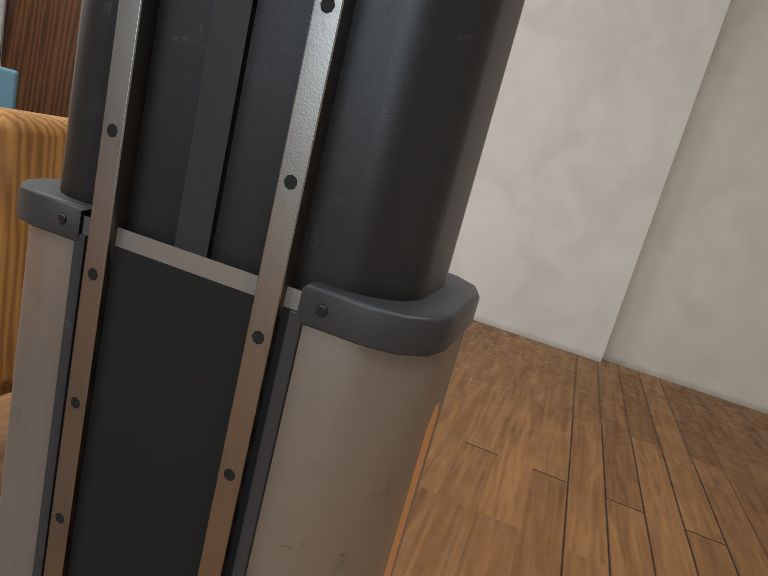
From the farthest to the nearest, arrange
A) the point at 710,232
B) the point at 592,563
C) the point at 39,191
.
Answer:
the point at 710,232
the point at 592,563
the point at 39,191

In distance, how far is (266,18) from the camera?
21.0 cm

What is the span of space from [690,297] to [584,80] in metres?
1.61

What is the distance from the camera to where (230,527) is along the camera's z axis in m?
0.24

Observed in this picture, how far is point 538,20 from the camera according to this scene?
151.00 inches

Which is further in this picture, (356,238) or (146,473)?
(146,473)

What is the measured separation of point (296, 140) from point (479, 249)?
159.12 inches

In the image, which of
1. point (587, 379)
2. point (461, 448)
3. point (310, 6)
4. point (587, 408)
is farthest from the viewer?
point (587, 379)

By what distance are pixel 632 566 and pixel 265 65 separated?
6.557 feet

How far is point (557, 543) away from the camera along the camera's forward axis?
70.80 inches

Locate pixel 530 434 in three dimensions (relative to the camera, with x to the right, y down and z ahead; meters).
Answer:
(0.645, 0.645, 2.543)

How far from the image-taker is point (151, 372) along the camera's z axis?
0.801 ft

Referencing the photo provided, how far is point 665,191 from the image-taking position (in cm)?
383.2

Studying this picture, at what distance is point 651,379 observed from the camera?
3917 millimetres

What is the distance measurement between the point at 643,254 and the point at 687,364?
806mm

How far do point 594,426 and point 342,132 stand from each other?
2.91m

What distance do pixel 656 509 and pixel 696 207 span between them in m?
2.35

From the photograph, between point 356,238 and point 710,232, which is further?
point 710,232

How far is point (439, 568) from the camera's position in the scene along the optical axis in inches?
61.06

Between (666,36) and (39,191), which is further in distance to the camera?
(666,36)

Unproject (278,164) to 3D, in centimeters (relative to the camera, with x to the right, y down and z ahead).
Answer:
(-4.0, -4.6, 21.7)

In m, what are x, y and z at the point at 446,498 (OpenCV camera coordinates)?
(0.204, 0.687, 1.886)

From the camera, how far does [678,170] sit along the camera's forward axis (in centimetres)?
379.0
